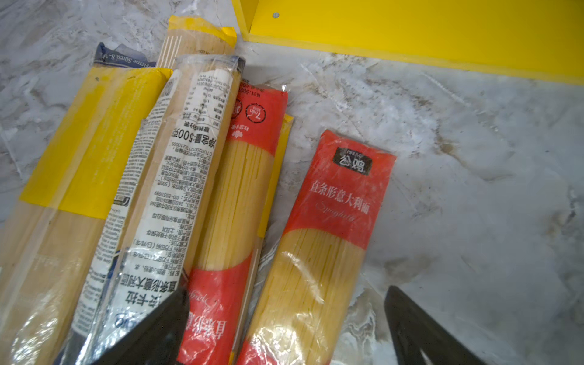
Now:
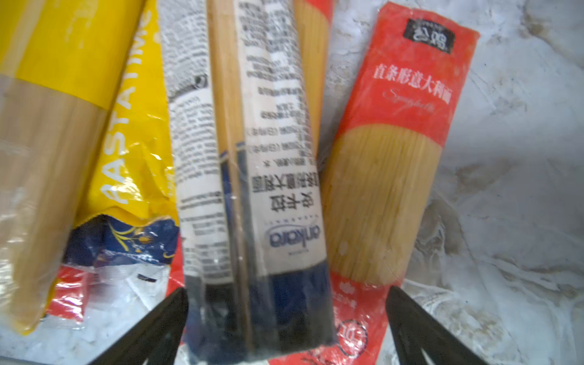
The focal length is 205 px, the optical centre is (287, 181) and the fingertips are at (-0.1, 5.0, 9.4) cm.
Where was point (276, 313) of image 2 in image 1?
out of view
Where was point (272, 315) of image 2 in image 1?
out of view
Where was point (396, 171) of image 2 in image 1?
[323, 269]
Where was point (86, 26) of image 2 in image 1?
[107, 168]
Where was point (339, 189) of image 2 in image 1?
[279, 281]
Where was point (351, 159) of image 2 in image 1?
[289, 256]
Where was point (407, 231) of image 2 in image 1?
[331, 322]
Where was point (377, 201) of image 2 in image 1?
[308, 295]
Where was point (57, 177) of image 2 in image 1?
[74, 279]
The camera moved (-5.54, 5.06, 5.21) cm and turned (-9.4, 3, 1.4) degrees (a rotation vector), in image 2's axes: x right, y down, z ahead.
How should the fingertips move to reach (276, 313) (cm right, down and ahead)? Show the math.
Match in image 1: out of view, so can't triangulate
Depth by eye ≈ 8.8 cm
Right of the camera ≈ -0.5 cm
Down from the camera ≈ 5.3 cm
From the fingertips = (right, down, depth) - fingertips = (-0.5, 5.3, 8.8) - (-0.1, 5.0, 9.4) = (-0.4, 0.3, -0.6) cm
Between the fingers? yes
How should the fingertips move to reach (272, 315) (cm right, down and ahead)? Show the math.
Match in image 1: out of view, so can't triangulate
Depth by eye ≈ 8.7 cm
Right of the camera ≈ -0.6 cm
Down from the camera ≈ 5.3 cm
From the fingertips = (right, down, depth) - fingertips = (-0.6, 5.3, 8.7) - (-0.1, 5.0, 9.4) = (-0.5, 0.3, -0.7) cm
Between the fingers? yes
